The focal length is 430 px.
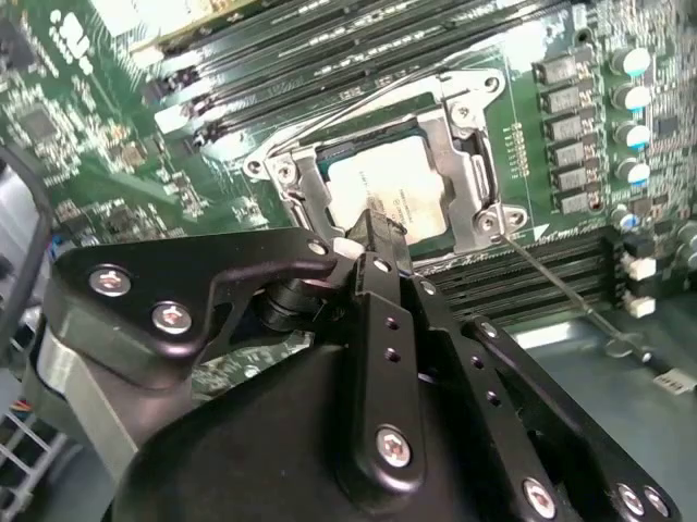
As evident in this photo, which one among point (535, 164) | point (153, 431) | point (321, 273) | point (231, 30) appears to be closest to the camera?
point (153, 431)

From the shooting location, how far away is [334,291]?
112 millimetres

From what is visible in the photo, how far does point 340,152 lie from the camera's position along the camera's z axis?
166mm

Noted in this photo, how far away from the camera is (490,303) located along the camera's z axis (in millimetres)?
203

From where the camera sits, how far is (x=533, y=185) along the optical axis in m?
0.17

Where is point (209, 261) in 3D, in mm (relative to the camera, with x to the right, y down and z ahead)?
(-28, 1, 86)

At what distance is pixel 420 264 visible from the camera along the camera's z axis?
7.70 inches

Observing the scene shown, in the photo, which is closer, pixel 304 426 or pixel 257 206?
pixel 304 426

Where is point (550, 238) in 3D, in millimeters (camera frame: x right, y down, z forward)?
(89, -9, 188)

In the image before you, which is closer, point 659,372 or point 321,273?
point 321,273

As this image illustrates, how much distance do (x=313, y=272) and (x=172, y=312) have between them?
4.4 cm

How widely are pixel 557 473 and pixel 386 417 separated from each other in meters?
0.05

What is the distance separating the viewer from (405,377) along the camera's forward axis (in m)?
0.08

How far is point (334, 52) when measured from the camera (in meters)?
0.15

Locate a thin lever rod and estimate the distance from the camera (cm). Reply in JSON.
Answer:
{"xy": [554, 277], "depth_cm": 19.5}

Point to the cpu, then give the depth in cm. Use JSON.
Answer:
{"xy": [399, 195], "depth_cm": 17.1}

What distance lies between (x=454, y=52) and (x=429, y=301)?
0.300 ft

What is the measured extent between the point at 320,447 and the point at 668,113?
0.18 m

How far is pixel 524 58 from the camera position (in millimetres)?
151
